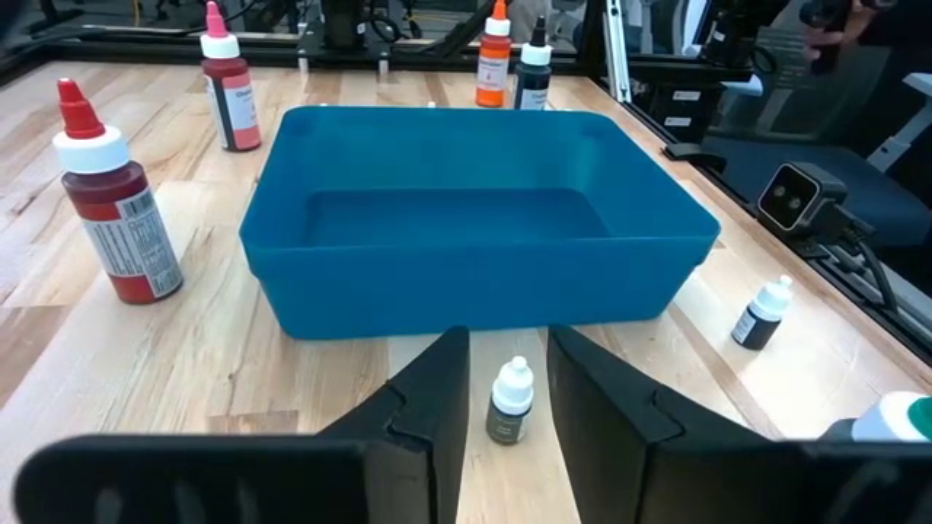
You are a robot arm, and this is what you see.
(1) In the wrist view, how should the gripper be shifted to sit in line with the cap seen at x=513, y=387?
Solution: right 0.8 centimeters; down 6.2 centimeters
(2) Tell me whether the red bottle seen at x=105, y=181 is left or right of the end effector.
Solution: left
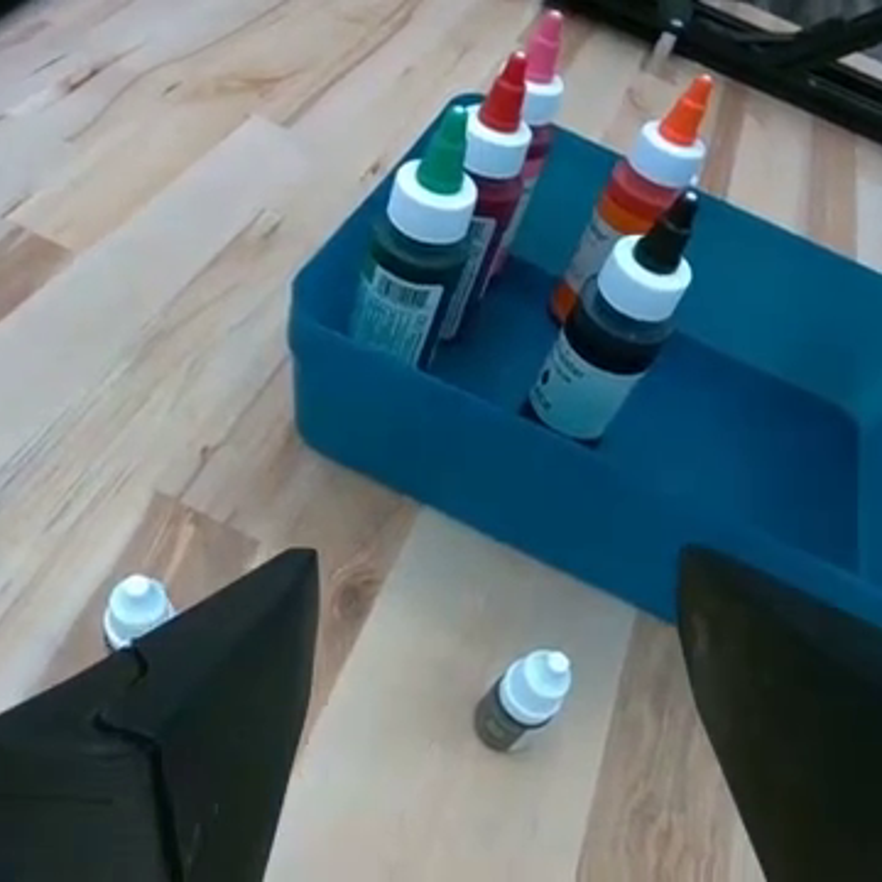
(3) In the wrist view, how should the gripper be shifted to sit in line with the white cap seen at x=140, y=596?
Solution: left 8.8 centimeters; down 5.4 centimeters
(4) Tell me whether the teal rectangular plastic bin seen at x=795, y=454 is left or right of the end effector.
Solution: right
